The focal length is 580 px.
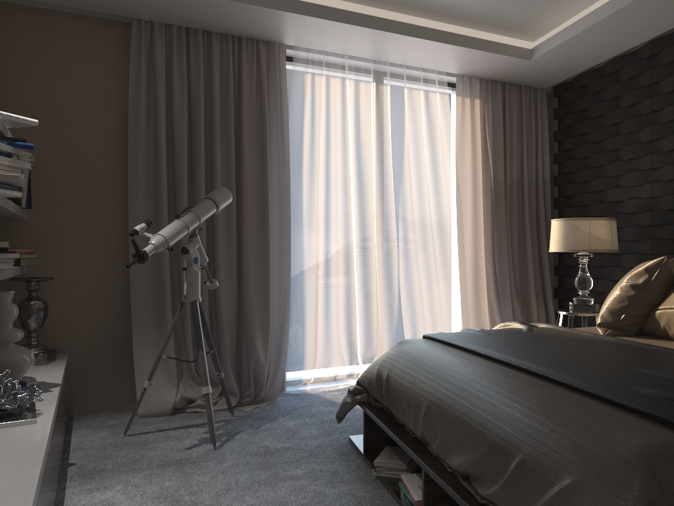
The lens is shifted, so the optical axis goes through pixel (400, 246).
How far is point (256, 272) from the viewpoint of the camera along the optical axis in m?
3.92

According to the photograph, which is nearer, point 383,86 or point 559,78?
point 383,86

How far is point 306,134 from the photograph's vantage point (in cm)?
427

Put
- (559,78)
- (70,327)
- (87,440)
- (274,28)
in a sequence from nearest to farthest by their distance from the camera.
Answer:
(87,440) < (70,327) < (274,28) < (559,78)

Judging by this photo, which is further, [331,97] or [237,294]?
[331,97]

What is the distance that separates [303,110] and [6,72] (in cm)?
181

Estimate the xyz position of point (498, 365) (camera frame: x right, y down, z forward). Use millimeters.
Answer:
(362, 436, 2141)

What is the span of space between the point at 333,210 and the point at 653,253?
2317 mm

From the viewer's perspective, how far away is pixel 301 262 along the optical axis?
4.23 meters

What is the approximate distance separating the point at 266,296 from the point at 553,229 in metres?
2.01

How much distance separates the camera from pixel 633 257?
4211 millimetres

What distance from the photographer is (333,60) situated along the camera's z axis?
434 cm

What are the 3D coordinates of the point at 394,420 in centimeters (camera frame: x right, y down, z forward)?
(-3, 77, 258)

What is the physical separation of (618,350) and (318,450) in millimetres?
1596

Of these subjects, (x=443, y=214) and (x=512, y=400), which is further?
(x=443, y=214)

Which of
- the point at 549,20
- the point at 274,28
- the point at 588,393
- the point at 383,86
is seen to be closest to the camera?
the point at 588,393

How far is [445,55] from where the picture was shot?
437 centimetres

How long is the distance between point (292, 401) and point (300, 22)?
251 centimetres

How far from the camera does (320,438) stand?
10.3ft

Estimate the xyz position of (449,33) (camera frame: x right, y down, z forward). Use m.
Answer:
(0.35, -1.53, 4.15)

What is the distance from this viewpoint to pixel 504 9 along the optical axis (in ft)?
13.1

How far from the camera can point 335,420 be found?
349cm

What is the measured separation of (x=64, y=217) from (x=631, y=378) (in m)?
3.37
